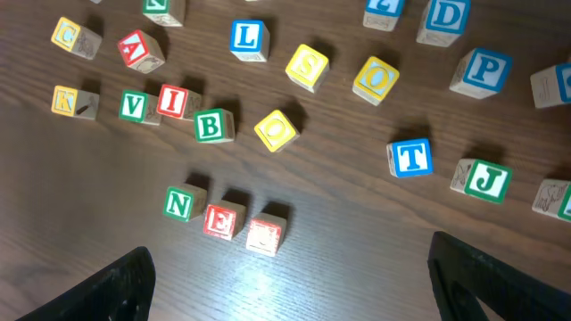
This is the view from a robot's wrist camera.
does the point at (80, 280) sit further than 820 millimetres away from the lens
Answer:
no
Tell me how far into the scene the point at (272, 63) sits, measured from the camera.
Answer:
298 millimetres
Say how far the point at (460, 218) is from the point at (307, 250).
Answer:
148 millimetres
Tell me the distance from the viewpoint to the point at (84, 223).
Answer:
348 millimetres
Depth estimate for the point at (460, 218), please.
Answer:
267 millimetres
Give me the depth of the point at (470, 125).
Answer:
264 millimetres
